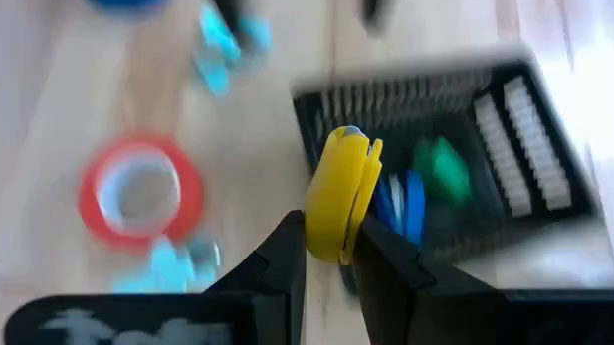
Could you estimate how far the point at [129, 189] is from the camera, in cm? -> 19 cm
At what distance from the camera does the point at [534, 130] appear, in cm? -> 20 cm
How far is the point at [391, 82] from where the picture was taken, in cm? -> 18 cm
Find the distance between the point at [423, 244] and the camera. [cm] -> 21 cm
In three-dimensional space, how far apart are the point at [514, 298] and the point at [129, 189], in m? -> 0.20 m
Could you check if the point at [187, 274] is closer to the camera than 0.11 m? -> no
